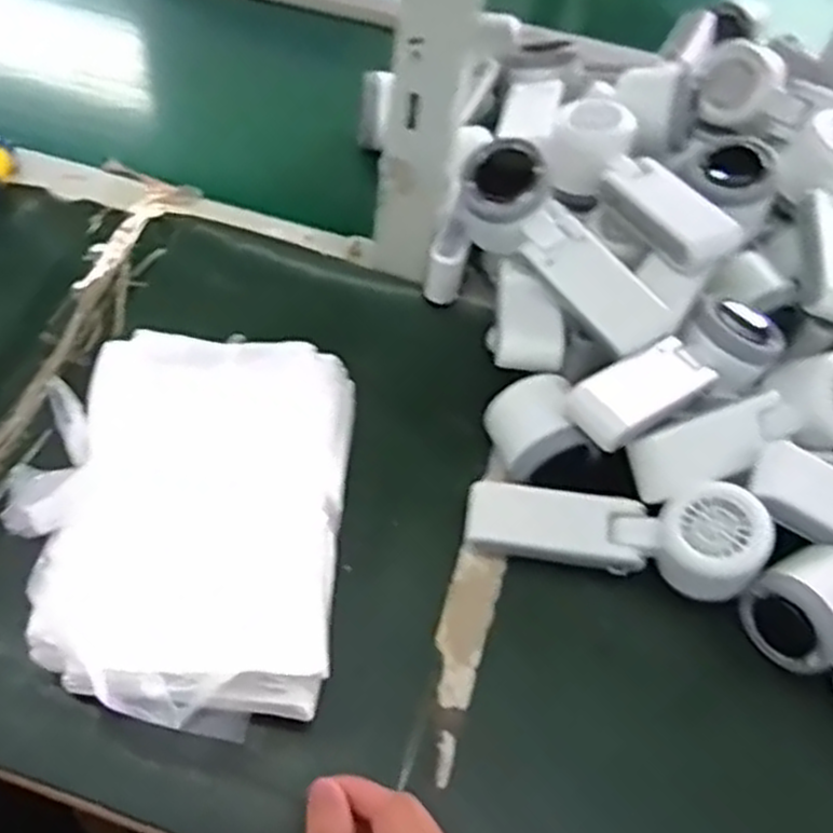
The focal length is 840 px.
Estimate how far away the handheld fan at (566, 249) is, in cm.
52.8
